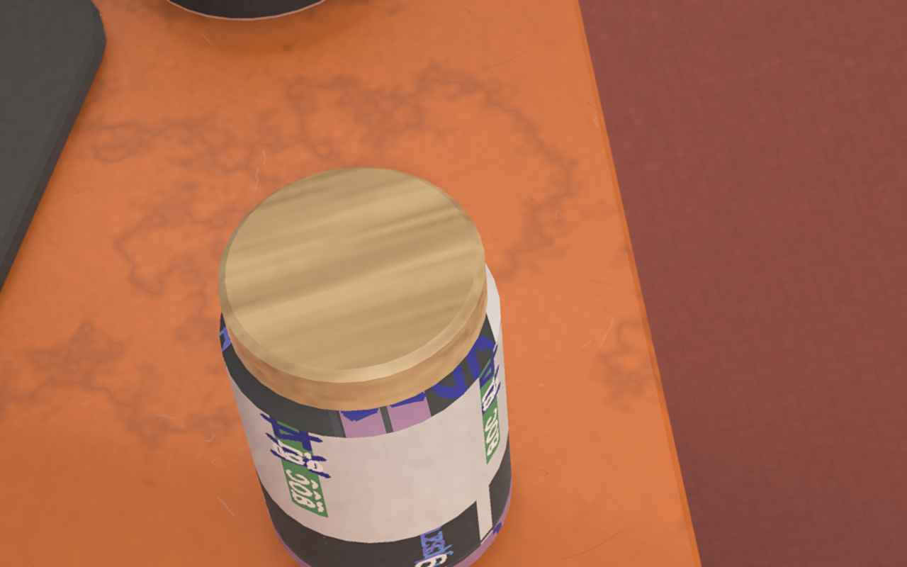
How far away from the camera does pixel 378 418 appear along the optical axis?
0.392 m

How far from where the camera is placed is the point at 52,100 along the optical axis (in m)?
0.555

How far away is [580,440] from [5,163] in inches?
7.66

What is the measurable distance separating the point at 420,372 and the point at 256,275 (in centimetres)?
4.3

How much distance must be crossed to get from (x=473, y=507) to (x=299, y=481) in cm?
4.6

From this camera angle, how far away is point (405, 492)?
41.4cm

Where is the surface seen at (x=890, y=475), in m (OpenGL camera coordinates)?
(0.287, -0.126, -1.187)

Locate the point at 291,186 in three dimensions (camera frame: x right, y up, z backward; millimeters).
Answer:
(-37, 22, -409)

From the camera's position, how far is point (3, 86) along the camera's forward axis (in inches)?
22.06

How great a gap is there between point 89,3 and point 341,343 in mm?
242

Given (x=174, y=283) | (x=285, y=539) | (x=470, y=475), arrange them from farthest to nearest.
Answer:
(x=174, y=283) > (x=285, y=539) > (x=470, y=475)

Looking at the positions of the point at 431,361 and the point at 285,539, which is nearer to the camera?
the point at 431,361

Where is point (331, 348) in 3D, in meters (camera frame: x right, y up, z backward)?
(-0.026, -0.014, -0.382)

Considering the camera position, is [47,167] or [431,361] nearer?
[431,361]

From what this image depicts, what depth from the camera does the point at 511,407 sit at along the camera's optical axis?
0.491 m

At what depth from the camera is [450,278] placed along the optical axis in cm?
39.1

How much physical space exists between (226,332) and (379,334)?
1.72 inches

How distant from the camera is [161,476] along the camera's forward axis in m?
0.485

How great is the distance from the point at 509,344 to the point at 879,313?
0.811 m

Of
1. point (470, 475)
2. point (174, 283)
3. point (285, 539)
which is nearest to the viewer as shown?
point (470, 475)

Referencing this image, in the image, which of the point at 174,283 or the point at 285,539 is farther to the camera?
the point at 174,283

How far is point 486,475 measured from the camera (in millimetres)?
433

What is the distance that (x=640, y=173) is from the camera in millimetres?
1351
